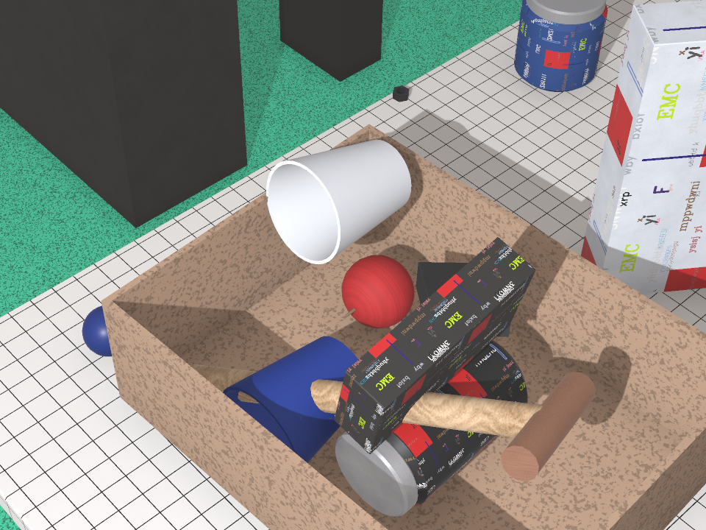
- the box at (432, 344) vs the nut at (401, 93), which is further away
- the nut
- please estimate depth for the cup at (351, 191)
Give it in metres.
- approximately 0.991 m
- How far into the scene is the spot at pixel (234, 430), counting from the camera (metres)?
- approximately 0.898 m
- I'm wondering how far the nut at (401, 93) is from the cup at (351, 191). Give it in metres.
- approximately 0.364 m
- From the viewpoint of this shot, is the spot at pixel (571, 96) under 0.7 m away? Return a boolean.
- false
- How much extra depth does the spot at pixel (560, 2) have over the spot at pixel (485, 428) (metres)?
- approximately 0.401 m
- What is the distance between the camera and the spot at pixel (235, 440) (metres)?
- approximately 0.907 m
